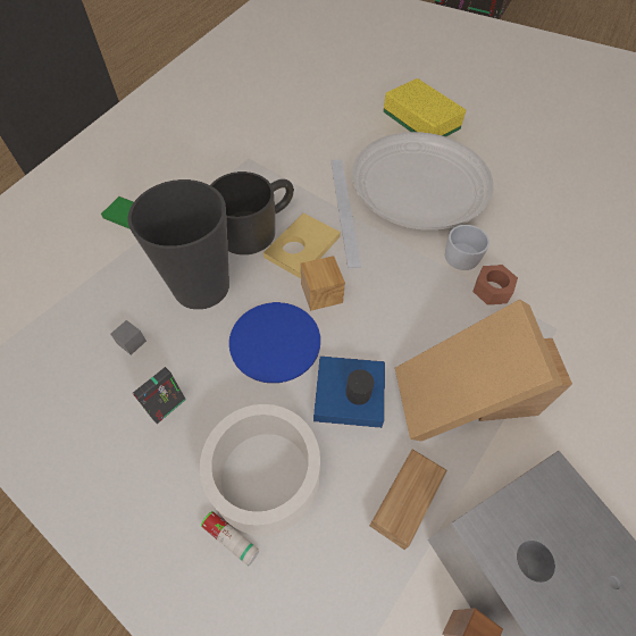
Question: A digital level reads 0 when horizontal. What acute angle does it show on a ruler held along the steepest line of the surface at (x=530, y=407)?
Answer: 90°.

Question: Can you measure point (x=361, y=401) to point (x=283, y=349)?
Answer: 10 centimetres.

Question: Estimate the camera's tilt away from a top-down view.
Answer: 33°.

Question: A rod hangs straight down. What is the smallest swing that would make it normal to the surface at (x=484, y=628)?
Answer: 0°.

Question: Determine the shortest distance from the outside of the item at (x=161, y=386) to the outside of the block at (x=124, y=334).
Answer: 7 centimetres.

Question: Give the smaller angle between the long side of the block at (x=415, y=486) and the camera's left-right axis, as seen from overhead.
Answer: 57°.

